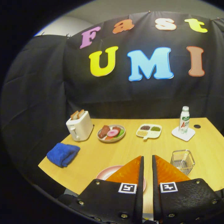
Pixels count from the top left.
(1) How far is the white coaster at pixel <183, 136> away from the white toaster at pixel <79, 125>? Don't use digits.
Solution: Six hundred seventy-four millimetres
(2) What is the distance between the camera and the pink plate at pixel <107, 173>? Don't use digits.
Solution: Three hundred seventy-nine millimetres
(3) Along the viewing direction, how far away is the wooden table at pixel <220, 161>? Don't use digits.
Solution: One hundred ninety-six millimetres
